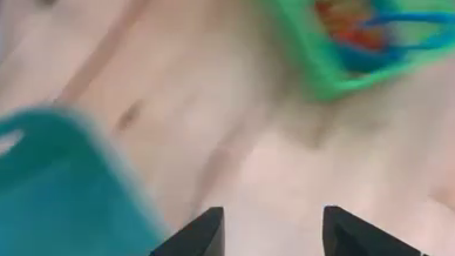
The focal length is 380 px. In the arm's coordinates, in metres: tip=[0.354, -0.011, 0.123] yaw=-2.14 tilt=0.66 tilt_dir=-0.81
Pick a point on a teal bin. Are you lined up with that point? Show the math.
Teal bin: pixel (17, 213)
Where the gripper would land if lowered vertically: (220, 246)
Gap right in the picture ≈ -0.122 m
Gap up in the picture ≈ 0.018 m
Picture right, in the arm's axes = (cos(yaw), sin(yaw)) = (cos(-2.14), sin(-2.14)) = (-0.539, -0.842)
Picture up, in the arm's axes = (-sin(yaw), cos(yaw)) = (0.842, -0.539)
Move = gap right × picture right + gap up × picture up = -0.122 × (-0.539, -0.842) + 0.018 × (0.842, -0.539) = (0.081, 0.093) m
New position = tip + move = (0.354, -0.011) + (0.081, 0.093) = (0.435, 0.082) m
Distance to move = √(0.081² + 0.093²) = 0.123 m
Lined up (within 0.02 m)? 0.123 ≥ 0.02, so no
